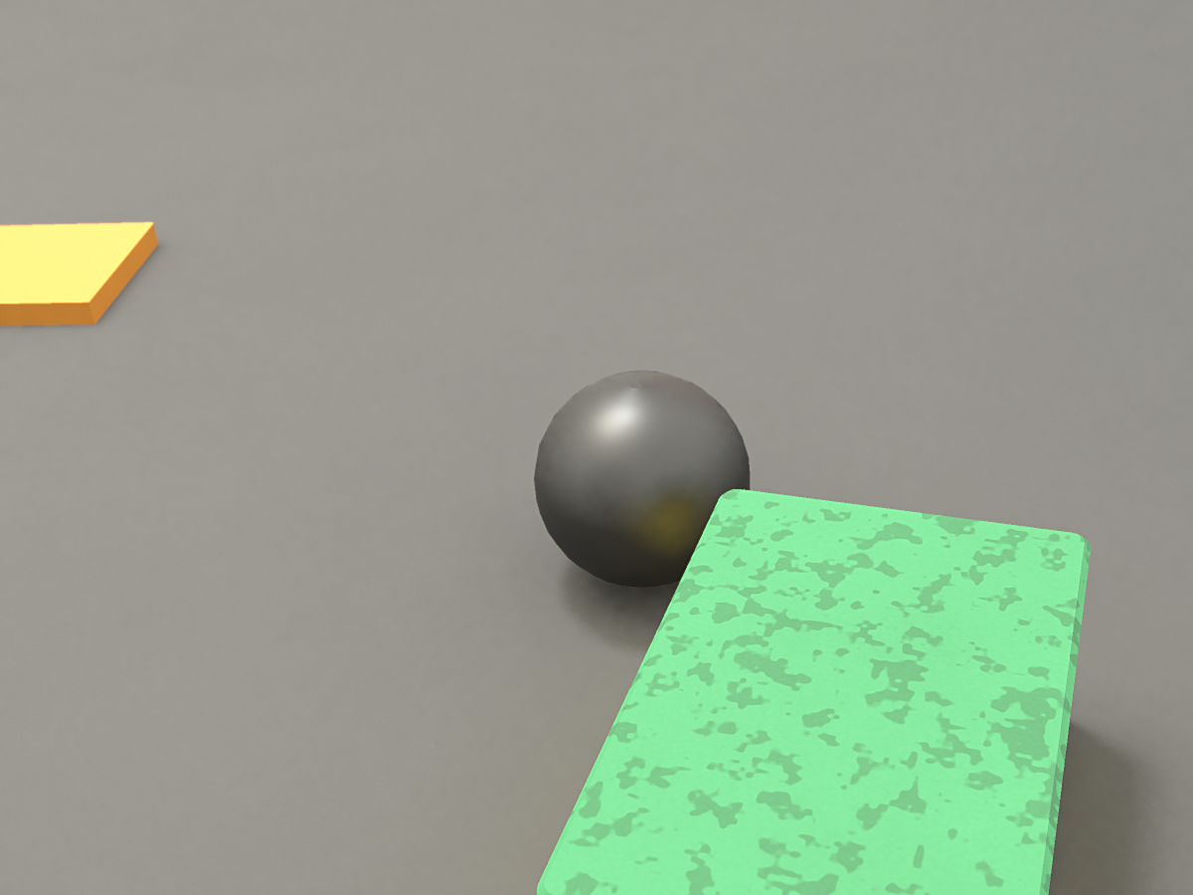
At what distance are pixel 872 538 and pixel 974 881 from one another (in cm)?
6.8

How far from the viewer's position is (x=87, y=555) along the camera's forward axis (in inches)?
12.20

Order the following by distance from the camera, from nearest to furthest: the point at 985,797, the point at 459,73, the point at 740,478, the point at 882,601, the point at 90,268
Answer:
the point at 985,797 → the point at 882,601 → the point at 740,478 → the point at 90,268 → the point at 459,73

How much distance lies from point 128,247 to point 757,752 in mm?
284

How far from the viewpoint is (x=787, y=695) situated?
0.677ft

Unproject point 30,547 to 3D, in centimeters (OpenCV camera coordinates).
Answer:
(-11.6, 2.0, 31.4)

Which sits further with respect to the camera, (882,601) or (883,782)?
(882,601)

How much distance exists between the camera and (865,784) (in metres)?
0.19

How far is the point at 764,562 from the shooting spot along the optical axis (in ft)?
0.76

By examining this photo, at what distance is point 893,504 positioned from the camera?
0.30 metres

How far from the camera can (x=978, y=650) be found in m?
0.21

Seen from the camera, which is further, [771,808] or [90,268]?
[90,268]

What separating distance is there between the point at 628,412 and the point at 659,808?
9.2 centimetres

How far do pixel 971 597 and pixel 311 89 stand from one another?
38.5 cm

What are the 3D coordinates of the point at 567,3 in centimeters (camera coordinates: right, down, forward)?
(-1.2, -17.5, 60.6)

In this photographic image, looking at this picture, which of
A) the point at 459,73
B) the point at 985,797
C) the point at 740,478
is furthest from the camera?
the point at 459,73

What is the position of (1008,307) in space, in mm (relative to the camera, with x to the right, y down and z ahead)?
(99, -34, 370)

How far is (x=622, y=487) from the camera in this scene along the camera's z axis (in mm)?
264

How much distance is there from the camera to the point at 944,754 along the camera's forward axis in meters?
0.20

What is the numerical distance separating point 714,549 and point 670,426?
37 mm

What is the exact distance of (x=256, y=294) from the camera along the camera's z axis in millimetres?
405

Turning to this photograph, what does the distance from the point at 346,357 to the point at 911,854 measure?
226mm

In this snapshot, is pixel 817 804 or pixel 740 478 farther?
pixel 740 478
